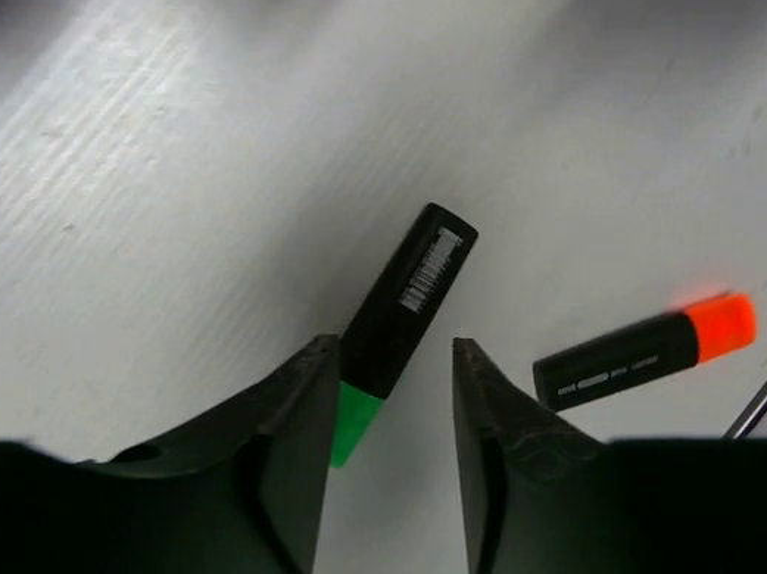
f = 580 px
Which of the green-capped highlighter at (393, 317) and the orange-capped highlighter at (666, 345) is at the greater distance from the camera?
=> orange-capped highlighter
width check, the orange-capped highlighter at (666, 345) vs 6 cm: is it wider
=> No
